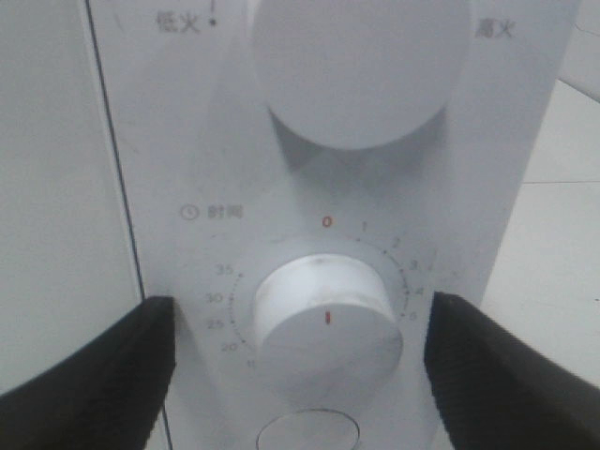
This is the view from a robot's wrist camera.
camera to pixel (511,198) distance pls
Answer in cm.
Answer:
About 11.7 cm
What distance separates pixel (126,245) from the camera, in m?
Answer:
About 0.113 m
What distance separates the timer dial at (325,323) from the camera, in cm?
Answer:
About 11.0 cm
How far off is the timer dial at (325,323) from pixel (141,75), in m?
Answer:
About 0.067 m
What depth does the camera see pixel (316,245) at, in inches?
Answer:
About 4.6 in
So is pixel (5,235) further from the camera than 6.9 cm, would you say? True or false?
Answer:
True
